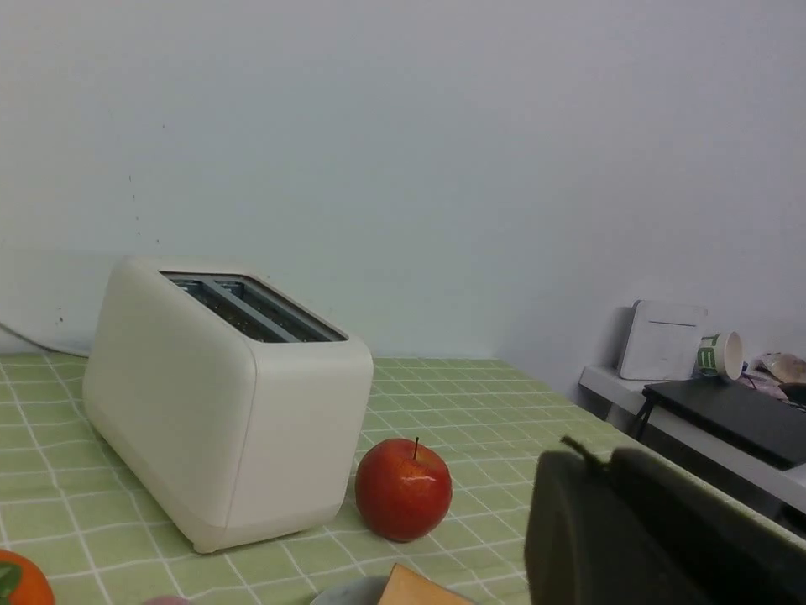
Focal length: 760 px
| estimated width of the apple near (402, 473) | 7.8 cm |
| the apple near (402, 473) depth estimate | 60.9 cm |
